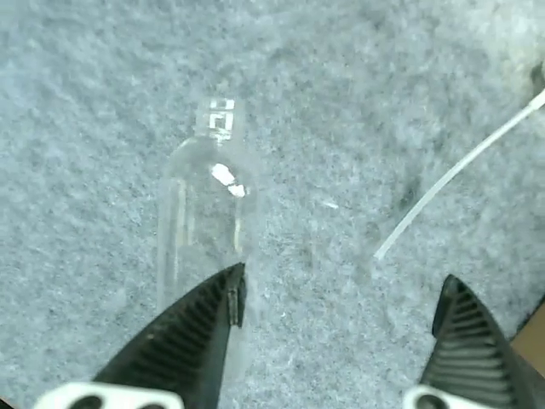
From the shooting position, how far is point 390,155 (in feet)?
0.559

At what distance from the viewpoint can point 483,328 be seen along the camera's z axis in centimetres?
9.3

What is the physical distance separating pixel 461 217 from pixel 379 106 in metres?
0.065

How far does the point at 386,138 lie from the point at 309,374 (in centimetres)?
12.1

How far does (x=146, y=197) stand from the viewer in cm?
16.8

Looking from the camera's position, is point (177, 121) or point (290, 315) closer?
point (177, 121)

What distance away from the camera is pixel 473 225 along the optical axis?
0.180 meters

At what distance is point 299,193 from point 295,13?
74mm

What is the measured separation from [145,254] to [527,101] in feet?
0.599

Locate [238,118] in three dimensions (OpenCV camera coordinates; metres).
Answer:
(-0.019, -0.037, 0.163)

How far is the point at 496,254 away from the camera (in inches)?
7.24

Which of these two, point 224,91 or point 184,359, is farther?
point 224,91

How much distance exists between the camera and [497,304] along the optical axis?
19.0 cm

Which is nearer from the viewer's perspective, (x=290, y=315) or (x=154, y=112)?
(x=154, y=112)

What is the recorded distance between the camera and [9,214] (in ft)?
0.544

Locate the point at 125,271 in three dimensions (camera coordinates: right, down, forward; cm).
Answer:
(-7.1, 3.0, 17.5)

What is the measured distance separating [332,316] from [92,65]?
0.500 ft

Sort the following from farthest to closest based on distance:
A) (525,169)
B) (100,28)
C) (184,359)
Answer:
(525,169)
(100,28)
(184,359)

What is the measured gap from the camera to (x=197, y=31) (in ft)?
0.506

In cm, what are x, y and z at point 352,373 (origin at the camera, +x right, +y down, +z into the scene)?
(3.5, 8.5, 19.4)

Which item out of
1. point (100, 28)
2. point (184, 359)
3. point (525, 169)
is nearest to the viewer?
point (184, 359)

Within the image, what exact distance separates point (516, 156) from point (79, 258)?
7.94 inches

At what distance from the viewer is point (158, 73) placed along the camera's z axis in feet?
0.515
